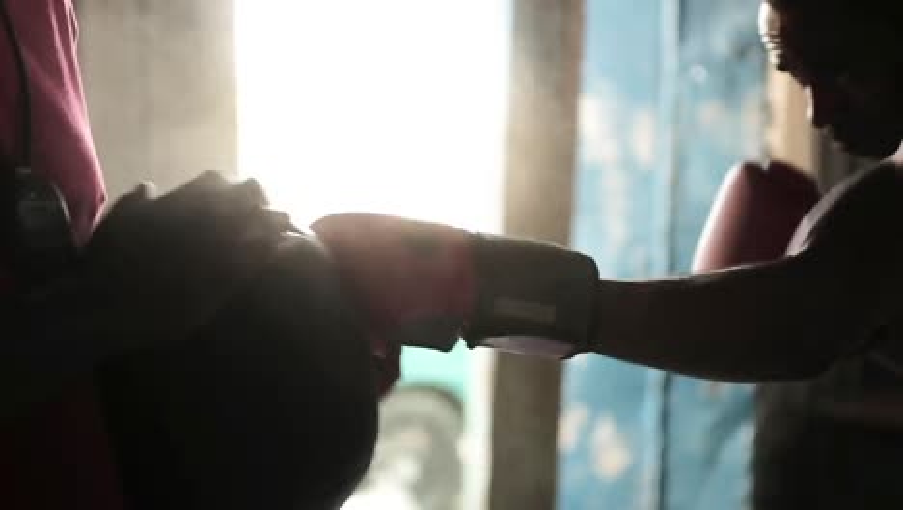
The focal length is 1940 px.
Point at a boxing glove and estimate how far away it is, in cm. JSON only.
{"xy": [460, 286], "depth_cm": 179.4}
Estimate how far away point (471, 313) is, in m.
1.81
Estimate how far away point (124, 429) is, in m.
1.57
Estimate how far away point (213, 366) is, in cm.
156.7
